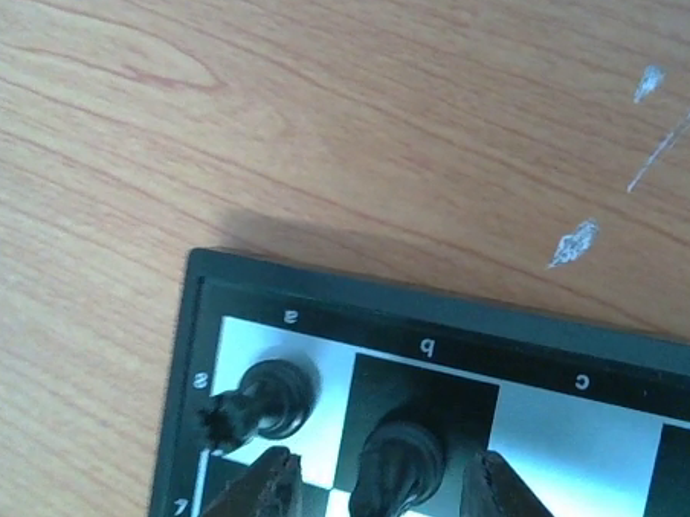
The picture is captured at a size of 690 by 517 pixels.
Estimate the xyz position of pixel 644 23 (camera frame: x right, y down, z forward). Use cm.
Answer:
(6.6, -5.2, 12.7)

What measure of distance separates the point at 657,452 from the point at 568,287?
39 millimetres

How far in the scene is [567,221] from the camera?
13.2 centimetres

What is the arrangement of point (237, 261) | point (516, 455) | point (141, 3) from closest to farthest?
1. point (516, 455)
2. point (237, 261)
3. point (141, 3)

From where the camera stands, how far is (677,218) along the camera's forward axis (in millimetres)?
125

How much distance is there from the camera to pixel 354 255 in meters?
0.148

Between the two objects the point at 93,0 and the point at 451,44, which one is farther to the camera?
the point at 93,0

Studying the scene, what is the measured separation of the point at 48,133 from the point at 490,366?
14.2 centimetres

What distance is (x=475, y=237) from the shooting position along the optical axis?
0.139 m

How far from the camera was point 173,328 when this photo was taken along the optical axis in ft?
0.539

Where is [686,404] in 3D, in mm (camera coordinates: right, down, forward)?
(65, 28, 109)

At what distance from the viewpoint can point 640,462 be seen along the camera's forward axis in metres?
0.112

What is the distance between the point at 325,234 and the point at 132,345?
6.5cm

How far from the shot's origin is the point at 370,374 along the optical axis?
129mm

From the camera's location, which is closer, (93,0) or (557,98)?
(557,98)

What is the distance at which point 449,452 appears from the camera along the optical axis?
12.4cm

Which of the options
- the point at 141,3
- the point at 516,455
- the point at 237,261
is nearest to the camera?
the point at 516,455

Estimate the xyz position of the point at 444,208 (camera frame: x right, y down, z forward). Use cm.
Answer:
(2.4, -1.2, 14.1)

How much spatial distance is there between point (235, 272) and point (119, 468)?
0.074 meters

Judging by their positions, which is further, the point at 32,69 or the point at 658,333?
the point at 32,69

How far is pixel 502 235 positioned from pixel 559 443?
47mm

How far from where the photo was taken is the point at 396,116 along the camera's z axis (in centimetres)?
14.5
